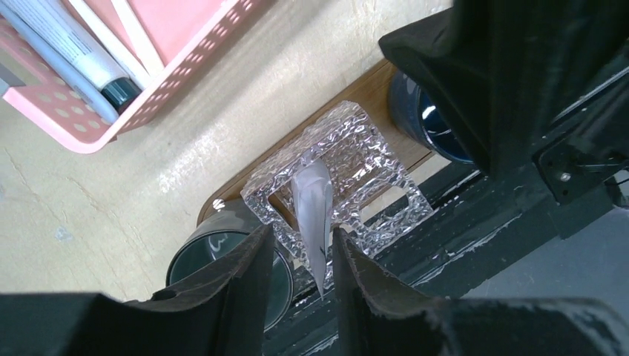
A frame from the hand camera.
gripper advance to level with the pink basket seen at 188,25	20.7 cm.
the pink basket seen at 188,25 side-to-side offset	Left by 10.7 cm.
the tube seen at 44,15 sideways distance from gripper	Left by 20.7 cm.
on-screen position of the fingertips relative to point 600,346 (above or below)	Above.
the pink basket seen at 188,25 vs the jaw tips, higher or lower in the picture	Higher.
